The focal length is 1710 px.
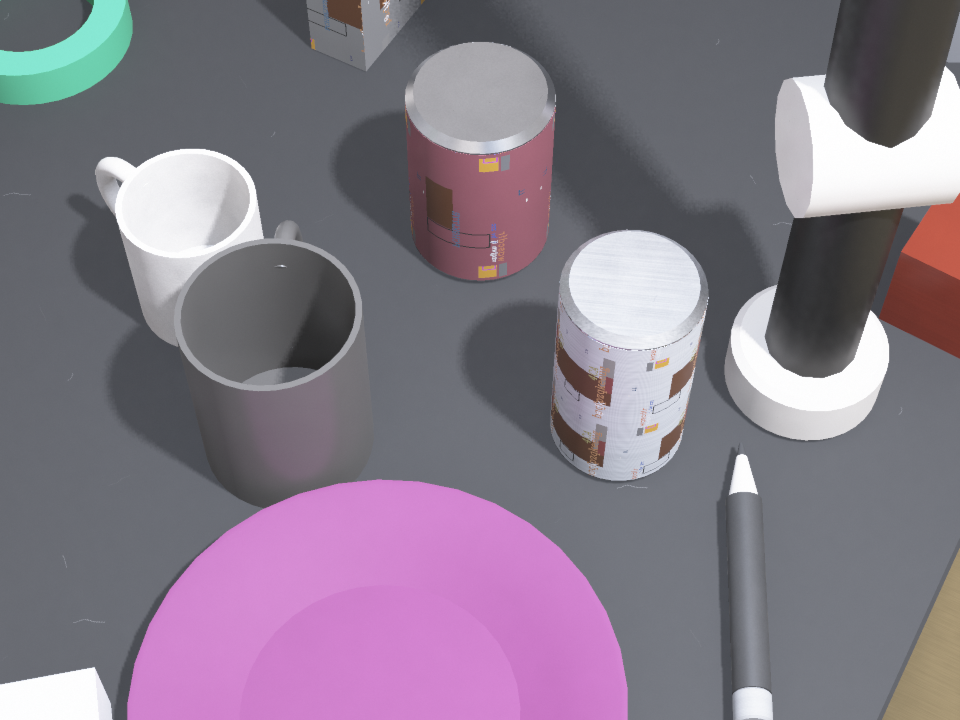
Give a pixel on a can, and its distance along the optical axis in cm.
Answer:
[480,159], 82.0 cm

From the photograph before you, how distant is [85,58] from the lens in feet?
3.168

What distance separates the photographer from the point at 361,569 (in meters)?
0.803

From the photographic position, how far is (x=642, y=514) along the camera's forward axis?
82.8 centimetres

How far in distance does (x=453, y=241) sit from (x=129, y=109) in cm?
22.5

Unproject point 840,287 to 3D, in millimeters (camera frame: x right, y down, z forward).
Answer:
(162, -33, 769)

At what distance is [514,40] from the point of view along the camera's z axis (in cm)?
100.5

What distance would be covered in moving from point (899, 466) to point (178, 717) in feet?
1.204

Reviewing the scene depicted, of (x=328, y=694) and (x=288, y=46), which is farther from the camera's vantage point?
(x=288, y=46)

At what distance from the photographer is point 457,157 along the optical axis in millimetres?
821

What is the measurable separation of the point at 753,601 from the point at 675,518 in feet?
0.208

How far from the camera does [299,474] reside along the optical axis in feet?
2.632

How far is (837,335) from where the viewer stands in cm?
80.0

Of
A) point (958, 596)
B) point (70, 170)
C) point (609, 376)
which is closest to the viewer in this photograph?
point (609, 376)

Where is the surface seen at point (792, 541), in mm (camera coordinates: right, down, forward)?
(150, 87, 820)

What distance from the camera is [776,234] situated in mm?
924

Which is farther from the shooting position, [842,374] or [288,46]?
[288,46]

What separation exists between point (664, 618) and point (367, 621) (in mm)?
138
